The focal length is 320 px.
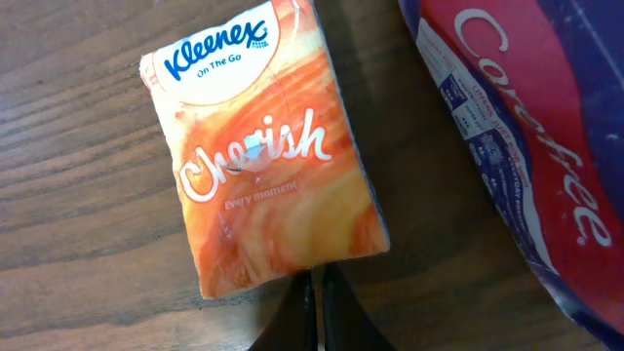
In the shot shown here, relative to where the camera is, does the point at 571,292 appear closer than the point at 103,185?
Yes

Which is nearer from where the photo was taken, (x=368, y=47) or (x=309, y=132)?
(x=309, y=132)

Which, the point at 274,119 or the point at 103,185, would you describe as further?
the point at 103,185

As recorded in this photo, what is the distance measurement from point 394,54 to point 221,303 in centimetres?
10.4

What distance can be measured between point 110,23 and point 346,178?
0.379ft

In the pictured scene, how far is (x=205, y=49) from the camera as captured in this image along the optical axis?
8.5 centimetres

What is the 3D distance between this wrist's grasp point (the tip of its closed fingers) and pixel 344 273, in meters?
0.016

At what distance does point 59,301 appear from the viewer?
0.118 meters

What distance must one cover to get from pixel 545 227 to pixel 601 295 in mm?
16

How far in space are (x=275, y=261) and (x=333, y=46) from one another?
76mm

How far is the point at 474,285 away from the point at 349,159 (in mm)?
62

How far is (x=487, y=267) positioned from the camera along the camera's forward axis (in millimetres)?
99

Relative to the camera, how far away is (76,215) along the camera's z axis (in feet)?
0.392

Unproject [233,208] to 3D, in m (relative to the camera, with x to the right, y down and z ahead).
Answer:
(-0.019, 0.009, 0.081)

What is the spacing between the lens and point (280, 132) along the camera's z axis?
0.261ft

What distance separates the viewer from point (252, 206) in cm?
8.0

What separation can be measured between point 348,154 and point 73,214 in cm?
11.0

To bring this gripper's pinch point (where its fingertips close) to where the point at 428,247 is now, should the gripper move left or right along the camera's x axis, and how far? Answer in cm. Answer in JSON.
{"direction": "right", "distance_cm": 3.9}

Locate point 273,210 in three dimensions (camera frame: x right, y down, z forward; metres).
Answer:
(-0.009, 0.009, 0.078)

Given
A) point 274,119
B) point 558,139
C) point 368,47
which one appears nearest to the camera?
point 558,139

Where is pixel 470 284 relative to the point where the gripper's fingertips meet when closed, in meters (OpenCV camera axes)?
(0.051, 0.000, 0.005)

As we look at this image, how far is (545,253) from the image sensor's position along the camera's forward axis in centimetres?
7.9

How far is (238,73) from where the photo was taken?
0.082 m

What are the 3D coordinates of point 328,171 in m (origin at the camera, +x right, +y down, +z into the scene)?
(0.005, -0.001, 0.077)

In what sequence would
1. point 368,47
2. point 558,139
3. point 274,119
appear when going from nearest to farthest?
point 558,139, point 274,119, point 368,47

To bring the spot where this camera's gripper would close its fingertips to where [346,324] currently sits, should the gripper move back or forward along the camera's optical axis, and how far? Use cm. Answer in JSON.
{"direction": "back", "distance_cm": 3.4}

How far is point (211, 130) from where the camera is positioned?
0.272 ft
